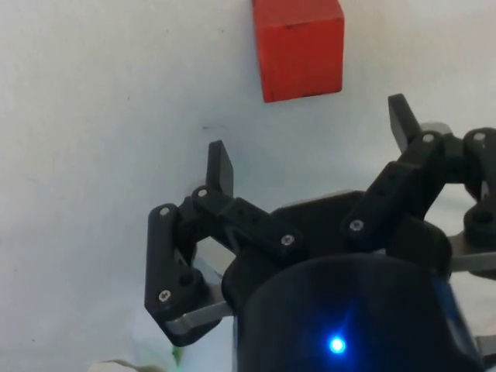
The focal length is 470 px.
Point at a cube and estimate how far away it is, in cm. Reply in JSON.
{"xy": [298, 48], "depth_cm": 26.8}
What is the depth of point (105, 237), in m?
0.448
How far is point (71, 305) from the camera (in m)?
0.527
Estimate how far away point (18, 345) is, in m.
0.582
